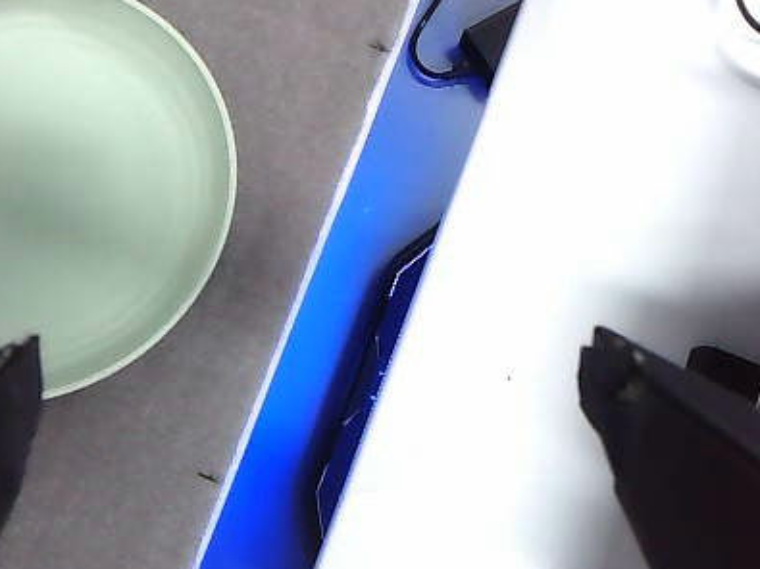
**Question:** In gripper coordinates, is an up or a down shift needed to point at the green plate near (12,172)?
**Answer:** It's down.

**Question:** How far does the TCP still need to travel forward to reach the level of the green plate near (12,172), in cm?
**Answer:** Approx. 28.0 centimeters.

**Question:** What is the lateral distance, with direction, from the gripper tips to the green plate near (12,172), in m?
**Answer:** That's 0.145 meters left.

